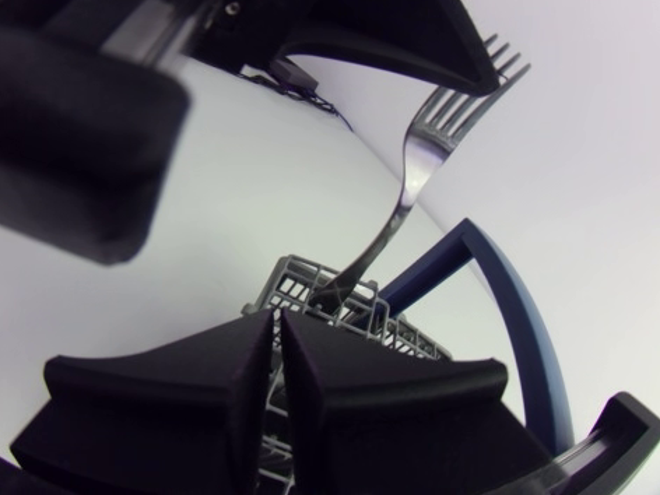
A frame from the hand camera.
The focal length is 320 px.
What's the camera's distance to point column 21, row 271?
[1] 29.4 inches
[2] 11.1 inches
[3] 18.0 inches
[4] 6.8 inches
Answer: 4
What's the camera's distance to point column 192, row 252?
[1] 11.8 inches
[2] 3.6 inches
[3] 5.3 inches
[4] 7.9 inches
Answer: 1
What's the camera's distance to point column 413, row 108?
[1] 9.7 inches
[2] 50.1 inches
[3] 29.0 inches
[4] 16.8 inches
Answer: 3
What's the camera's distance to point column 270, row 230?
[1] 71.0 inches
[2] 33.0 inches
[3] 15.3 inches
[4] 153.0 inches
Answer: 3
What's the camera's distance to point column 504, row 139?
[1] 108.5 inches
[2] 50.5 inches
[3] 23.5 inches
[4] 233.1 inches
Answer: 3
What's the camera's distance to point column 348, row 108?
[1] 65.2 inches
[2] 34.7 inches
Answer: 2
